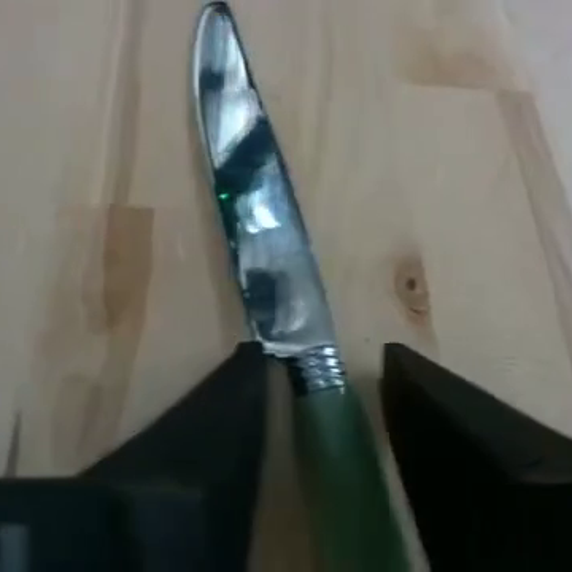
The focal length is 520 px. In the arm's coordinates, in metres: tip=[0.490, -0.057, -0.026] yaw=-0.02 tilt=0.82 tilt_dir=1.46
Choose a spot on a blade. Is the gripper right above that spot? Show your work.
Blade: pixel (278, 315)
Going straight down, the gripper lands at: (332, 368)
Error right in the picture ≈ -0.014 m
Error up in the picture ≈ -0.003 m
Picture right, in the arm's axes = (cos(yaw), sin(yaw)) = (cos(-0.02), sin(-0.02)) = (1.000, -0.020)
Picture up, in the arm's axes = (-sin(yaw), cos(yaw)) = (0.020, 1.000)
Move = error right · picture right + error up · picture up = -0.014 · (1.000, -0.020) + (-0.003) · (0.020, 1.000) = (-0.014, -0.003) m
Target = tip + move = (0.490, -0.057) + (-0.014, -0.003) = (0.476, -0.060) m
Distance to move = √((-0.014)² + (-0.003)²) = 0.014 m
Lined up (within 0.02 m)? 0.014 < 0.02, so yes
